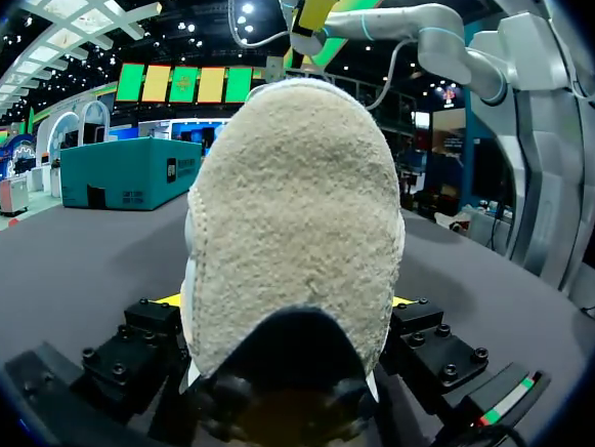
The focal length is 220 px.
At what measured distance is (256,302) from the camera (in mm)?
55

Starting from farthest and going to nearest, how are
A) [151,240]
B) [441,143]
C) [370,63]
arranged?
[370,63] → [441,143] → [151,240]

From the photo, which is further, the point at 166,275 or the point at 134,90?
the point at 134,90

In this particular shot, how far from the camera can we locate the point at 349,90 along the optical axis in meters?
2.113

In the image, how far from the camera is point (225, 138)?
5.9 centimetres

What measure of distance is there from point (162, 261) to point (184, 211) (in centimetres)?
20.2

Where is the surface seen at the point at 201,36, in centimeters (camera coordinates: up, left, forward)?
(406.9, 209.3, 303.7)

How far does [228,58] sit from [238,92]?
1.020 metres

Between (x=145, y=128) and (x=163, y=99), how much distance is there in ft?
2.728

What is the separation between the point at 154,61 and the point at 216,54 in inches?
64.14

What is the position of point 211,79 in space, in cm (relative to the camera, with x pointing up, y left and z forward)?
(348.3, 208.4, 411.0)

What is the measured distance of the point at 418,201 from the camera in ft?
12.492

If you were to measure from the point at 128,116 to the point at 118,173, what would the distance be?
5724 millimetres

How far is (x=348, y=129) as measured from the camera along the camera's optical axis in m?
0.060

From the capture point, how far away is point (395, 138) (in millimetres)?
2438

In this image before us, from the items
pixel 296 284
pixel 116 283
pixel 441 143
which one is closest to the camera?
pixel 296 284

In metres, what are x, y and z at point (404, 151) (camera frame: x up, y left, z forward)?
(0.947, -1.432, 2.532)

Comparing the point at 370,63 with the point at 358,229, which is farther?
the point at 370,63

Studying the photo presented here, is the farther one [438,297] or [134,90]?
[134,90]

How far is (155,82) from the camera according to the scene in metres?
3.599

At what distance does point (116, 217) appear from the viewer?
0.954ft

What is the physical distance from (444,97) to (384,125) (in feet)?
7.944

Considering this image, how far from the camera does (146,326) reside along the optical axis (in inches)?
2.44
